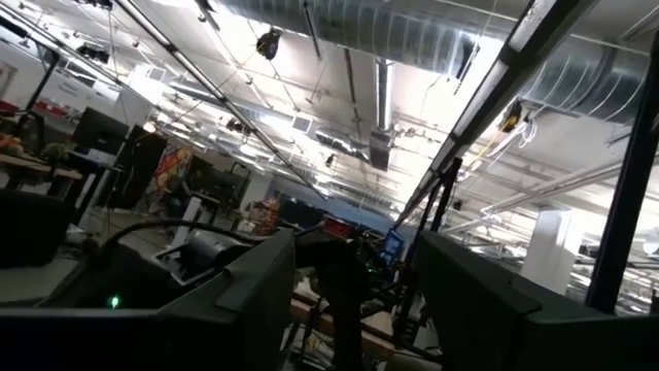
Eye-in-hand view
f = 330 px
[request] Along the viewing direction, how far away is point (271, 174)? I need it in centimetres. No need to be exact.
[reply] 592 centimetres
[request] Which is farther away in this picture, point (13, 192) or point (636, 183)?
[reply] Point (13, 192)
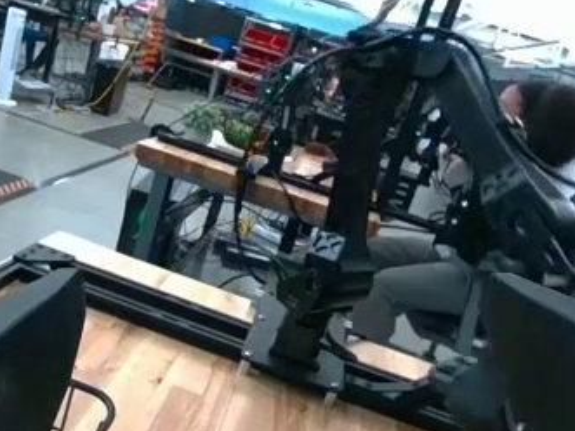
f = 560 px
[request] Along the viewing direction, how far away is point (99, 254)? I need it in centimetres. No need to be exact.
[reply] 83 centimetres
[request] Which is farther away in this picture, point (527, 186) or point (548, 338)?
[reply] Point (527, 186)
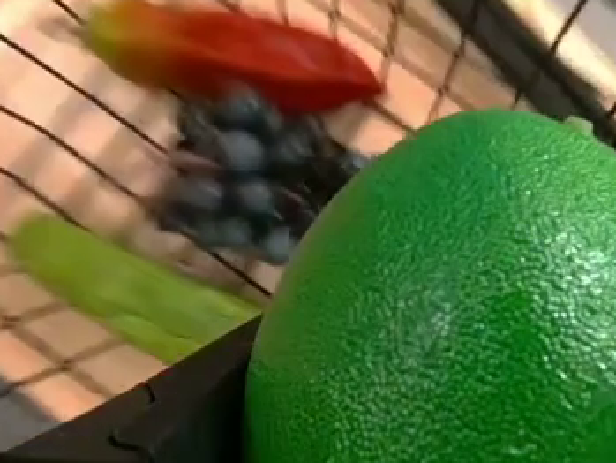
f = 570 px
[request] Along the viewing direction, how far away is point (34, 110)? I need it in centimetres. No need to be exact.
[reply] 28 centimetres
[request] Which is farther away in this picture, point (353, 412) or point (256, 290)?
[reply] Point (256, 290)
